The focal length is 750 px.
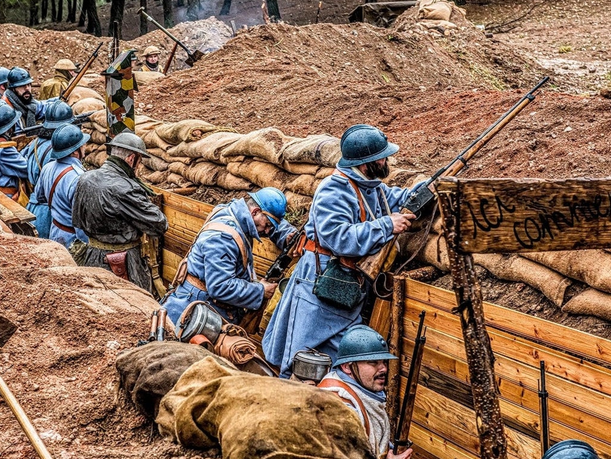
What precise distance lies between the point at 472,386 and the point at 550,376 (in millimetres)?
997

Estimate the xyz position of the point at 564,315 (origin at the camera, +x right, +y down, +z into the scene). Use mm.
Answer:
(1251, 416, 3639)

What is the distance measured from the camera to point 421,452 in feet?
13.7

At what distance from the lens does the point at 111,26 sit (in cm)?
2949

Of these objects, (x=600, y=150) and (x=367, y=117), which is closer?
(x=600, y=150)

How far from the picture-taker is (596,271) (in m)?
3.49

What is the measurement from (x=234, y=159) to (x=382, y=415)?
4.00 m

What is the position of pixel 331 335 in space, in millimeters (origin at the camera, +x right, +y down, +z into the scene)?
(141, 582, 4148)

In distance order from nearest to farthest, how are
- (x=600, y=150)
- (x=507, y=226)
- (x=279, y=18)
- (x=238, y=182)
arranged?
(x=507, y=226)
(x=600, y=150)
(x=238, y=182)
(x=279, y=18)

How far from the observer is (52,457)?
3006mm

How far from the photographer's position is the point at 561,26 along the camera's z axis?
18280 mm

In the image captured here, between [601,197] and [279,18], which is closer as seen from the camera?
[601,197]

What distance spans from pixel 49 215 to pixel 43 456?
4.59 meters

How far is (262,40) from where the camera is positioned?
12029 mm

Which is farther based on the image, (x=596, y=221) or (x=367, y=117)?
(x=367, y=117)

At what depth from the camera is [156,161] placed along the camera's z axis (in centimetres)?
823

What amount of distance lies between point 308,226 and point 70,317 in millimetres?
1542

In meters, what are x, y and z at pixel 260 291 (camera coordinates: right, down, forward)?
(-0.27, 0.38, 4.61)

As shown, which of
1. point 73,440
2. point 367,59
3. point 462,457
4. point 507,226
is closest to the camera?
point 507,226

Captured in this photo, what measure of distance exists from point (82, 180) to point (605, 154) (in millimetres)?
3740

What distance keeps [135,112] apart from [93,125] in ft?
2.16

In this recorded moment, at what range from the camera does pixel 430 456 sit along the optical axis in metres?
4.12

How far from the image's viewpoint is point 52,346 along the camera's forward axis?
421 cm
